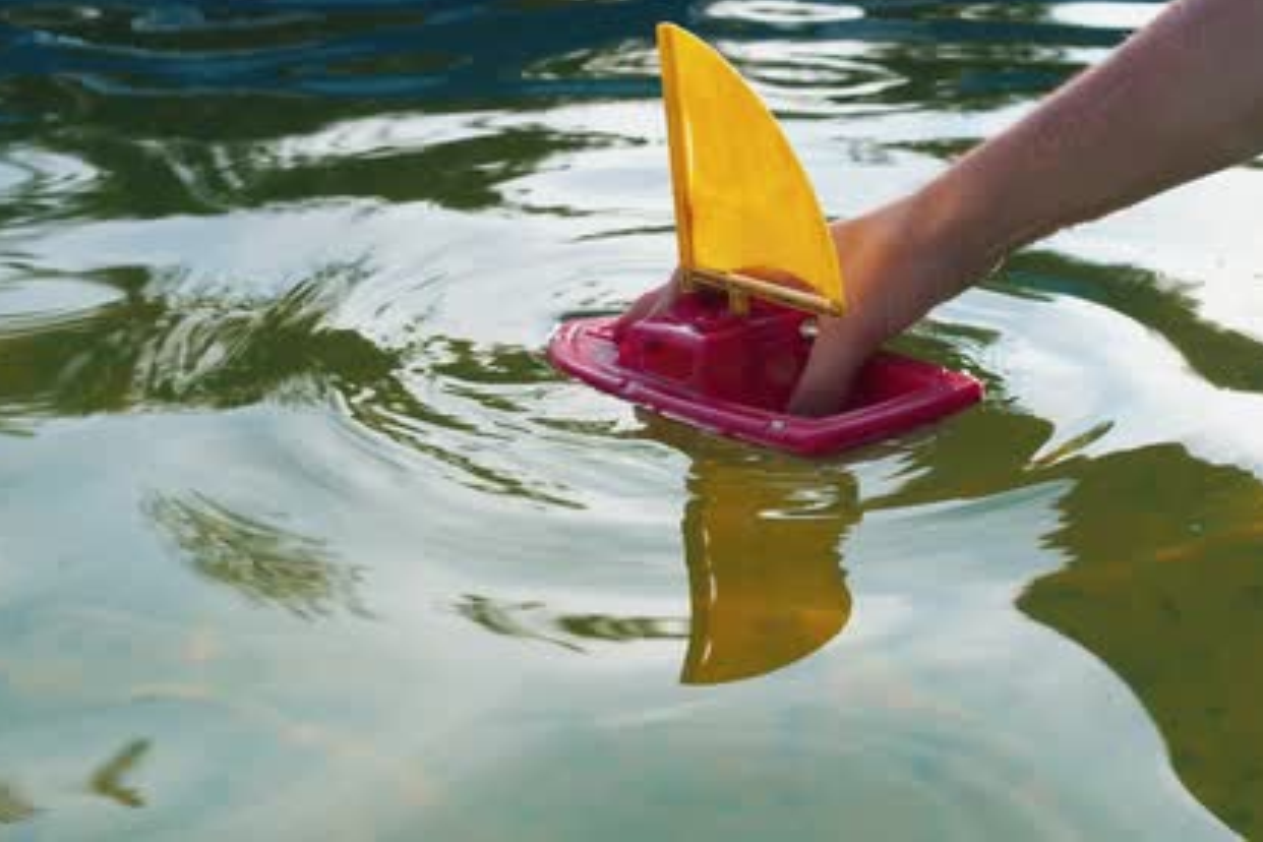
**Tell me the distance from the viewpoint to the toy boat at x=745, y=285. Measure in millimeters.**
1474

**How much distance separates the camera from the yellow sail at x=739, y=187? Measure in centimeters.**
147.3

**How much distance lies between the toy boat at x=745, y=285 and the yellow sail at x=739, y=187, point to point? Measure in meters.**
0.043

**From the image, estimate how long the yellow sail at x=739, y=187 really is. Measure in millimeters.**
137

